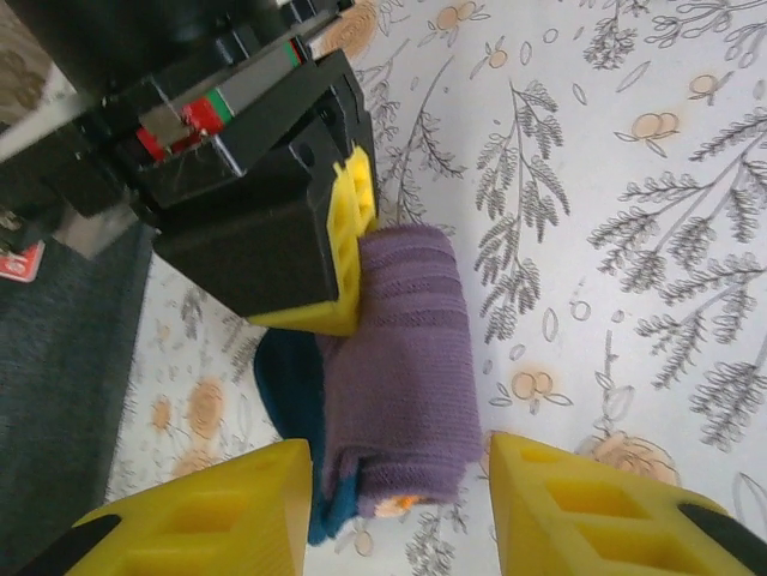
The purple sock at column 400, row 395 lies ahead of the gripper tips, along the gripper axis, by 4 cm.
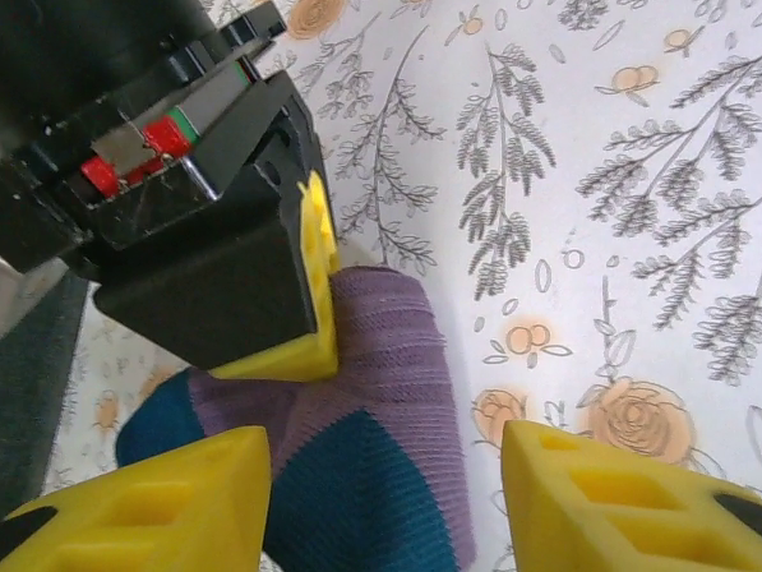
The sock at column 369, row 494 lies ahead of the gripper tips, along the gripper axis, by 1 cm.
